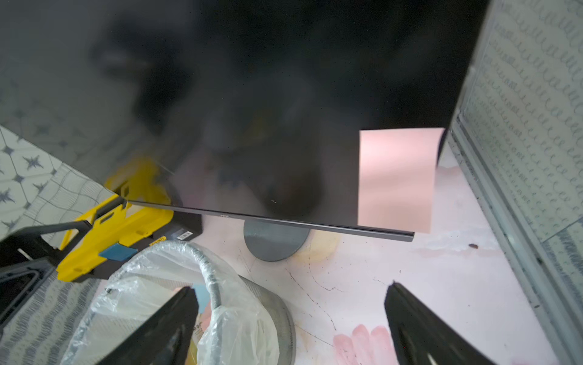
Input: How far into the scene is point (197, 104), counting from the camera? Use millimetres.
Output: roughly 175 mm
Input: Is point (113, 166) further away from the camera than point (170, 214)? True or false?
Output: false
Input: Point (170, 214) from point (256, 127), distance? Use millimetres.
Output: roughly 475 mm
